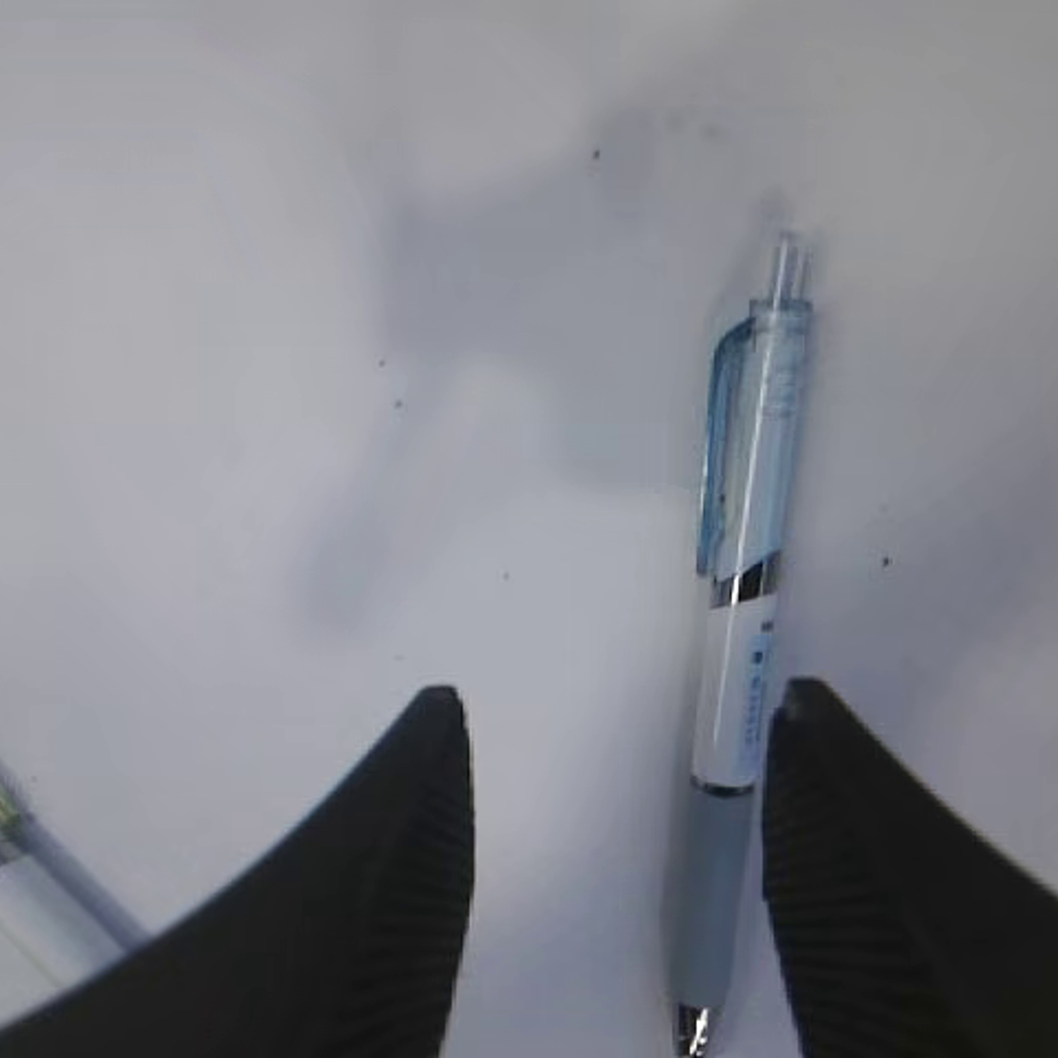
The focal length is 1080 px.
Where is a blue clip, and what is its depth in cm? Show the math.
Position in the image: (724, 380)
Edge pixels: (701, 574), (734, 327)
Span in the image = √((734 - 701)² + (574 - 327)²) = 249 px
Real span ≈ 4.3 cm
Depth = focal length · real span / span in the image = 1080 · 4.3 / 249 = 18.7 cm
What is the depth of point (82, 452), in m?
0.201
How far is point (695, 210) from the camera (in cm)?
19.1
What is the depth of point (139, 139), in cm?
19.7
